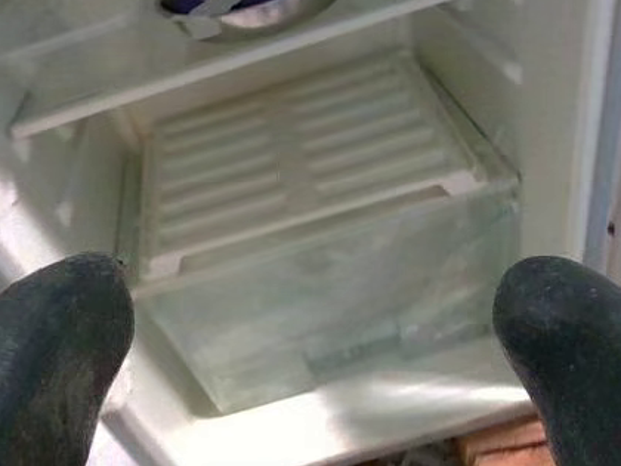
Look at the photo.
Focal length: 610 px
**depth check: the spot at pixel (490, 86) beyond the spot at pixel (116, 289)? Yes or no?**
Yes

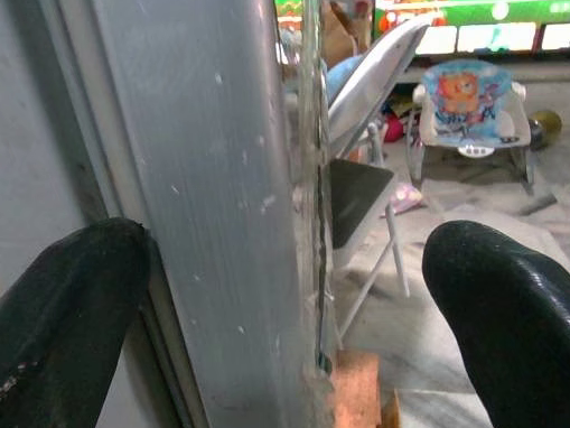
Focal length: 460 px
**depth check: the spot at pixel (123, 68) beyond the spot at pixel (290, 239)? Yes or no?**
No

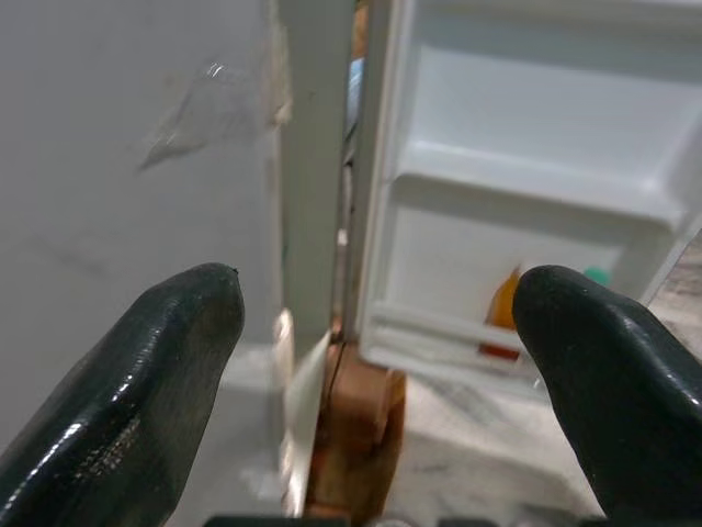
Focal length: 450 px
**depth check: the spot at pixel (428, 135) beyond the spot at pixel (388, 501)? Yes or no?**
No

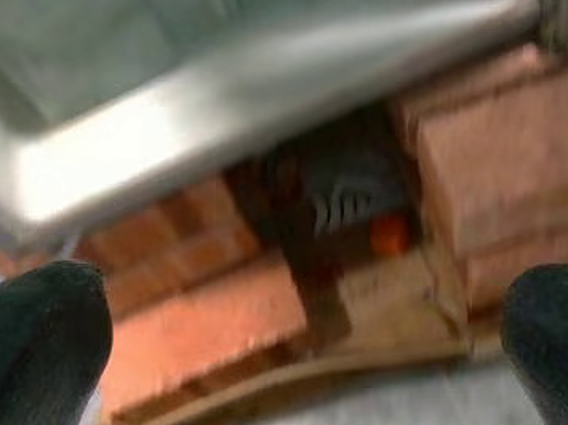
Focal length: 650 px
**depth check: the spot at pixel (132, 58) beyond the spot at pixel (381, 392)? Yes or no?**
No

